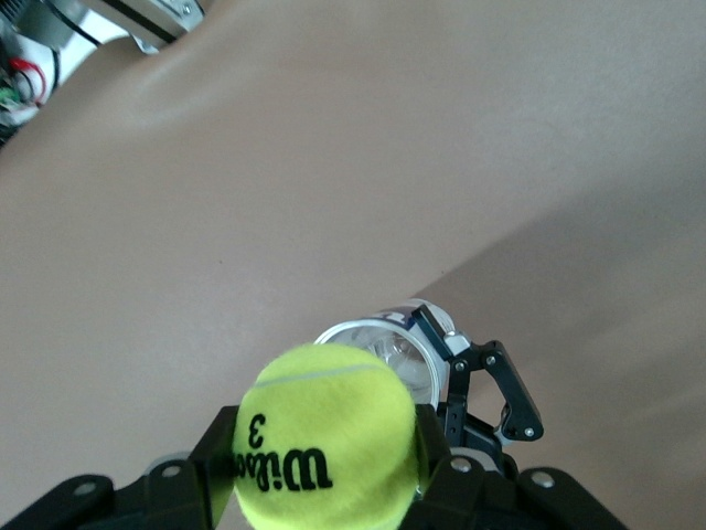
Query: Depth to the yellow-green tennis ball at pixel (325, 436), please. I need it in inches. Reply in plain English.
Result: The estimated depth of the yellow-green tennis ball at pixel (325, 436) from the camera is 4.7in.
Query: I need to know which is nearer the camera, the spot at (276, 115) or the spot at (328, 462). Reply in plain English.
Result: Between the spot at (276, 115) and the spot at (328, 462), the one more in the foreground is the spot at (328, 462).
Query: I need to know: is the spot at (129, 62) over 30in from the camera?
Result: nope
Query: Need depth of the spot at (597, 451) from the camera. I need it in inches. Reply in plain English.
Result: The spot at (597, 451) sits 16.2in from the camera.
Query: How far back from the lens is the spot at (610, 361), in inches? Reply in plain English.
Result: The scene depth at the spot at (610, 361) is 15.8in.
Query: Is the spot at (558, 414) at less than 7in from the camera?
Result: nope
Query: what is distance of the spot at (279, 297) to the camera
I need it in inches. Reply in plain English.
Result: Relative to the camera, the spot at (279, 297) sits at a depth of 18.3in.
